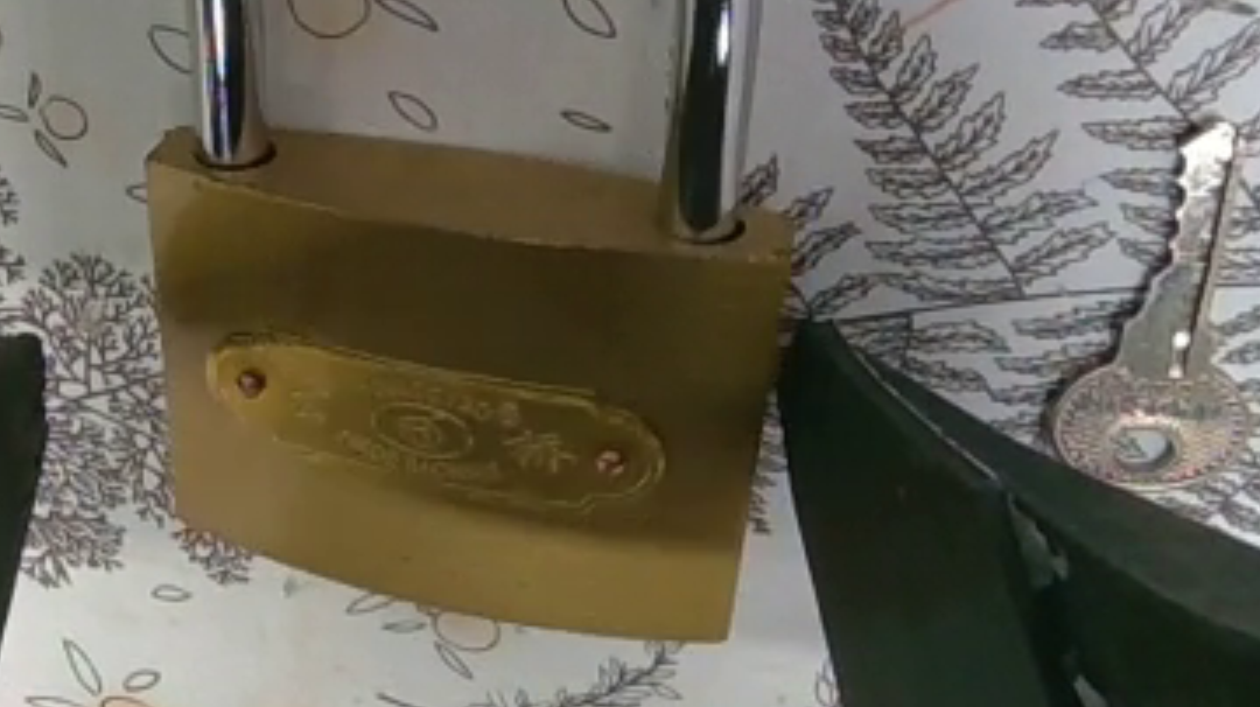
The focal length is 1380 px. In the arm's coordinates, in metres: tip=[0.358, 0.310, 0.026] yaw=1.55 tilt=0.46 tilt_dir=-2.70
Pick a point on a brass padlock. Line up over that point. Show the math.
Brass padlock: pixel (470, 372)
Spot straight below the gripper: (415, 370)
Gap right in the picture ≈ 0.007 m
Gap up in the picture ≈ 0.004 m
Picture right, in the arm's axes = (cos(yaw), sin(yaw)) = (cos(1.55), sin(1.55)) = (0.021, 1.000)
Picture up, in the arm's axes = (-sin(yaw), cos(yaw)) = (-1.000, 0.021)
Move = gap right * picture right + gap up * picture up = 0.007 * (0.021, 1.000) + 0.004 * (-1.000, 0.021) = (-0.004, 0.007) m
Goal = tip + move = (0.358, 0.310) + (-0.004, 0.007) = (0.354, 0.317) m
Length of the move = sqrt((-0.004)^2 + 0.007^2) = 0.008 m
Lined up to begin with (within 0.02 m)? 0.008 < 0.02, so yes
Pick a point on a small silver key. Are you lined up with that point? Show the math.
Small silver key: pixel (1153, 421)
Spot straight below the gripper: (415, 370)
Gap right in the picture ≈ 0.078 m
Gap up in the picture ≈ -0.003 m
Picture right, in the arm's axes = (cos(yaw), sin(yaw)) = (cos(1.55), sin(1.55)) = (0.021, 1.000)
Picture up, in the arm's axes = (-sin(yaw), cos(yaw)) = (-1.000, 0.021)
Move = gap right * picture right + gap up * picture up = 0.078 * (0.021, 1.000) + (-0.003) * (-1.000, 0.021) = (0.005, 0.078) m
Goal = tip + move = (0.358, 0.310) + (0.005, 0.078) = (0.363, 0.388) m
Length of the move = sqrt(0.005^2 + 0.078^2) = 0.078 m
Lined up (within 0.02 m)? 0.078 >= 0.02, so no
